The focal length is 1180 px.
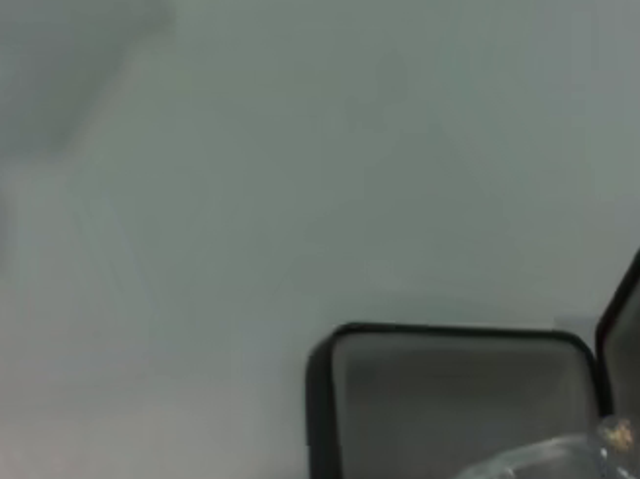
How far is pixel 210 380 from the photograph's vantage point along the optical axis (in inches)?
9.59

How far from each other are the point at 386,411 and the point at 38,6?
0.115 metres

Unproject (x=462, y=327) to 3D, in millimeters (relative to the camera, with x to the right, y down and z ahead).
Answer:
(31, 19, 256)

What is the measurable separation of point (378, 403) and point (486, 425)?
2.5 centimetres

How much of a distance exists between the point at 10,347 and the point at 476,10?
0.492 ft

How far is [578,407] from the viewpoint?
0.261 metres

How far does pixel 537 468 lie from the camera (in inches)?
10.26

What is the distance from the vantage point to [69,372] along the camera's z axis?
0.764ft

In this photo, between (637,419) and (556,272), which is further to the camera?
(556,272)

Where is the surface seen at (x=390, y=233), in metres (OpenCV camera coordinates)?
(0.016, -0.001, 0.272)

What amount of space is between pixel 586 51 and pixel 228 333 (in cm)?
13.4

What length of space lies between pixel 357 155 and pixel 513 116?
0.048 m

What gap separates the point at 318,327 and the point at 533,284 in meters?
0.058

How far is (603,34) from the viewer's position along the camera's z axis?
12.68 inches

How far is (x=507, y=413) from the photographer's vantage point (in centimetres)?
25.9

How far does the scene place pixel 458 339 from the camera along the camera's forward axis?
0.253m

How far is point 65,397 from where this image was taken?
0.758ft

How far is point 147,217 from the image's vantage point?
250mm

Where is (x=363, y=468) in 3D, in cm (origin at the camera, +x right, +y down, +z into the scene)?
(0.9, 4.7, 24.6)

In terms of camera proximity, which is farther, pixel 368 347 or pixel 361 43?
pixel 361 43
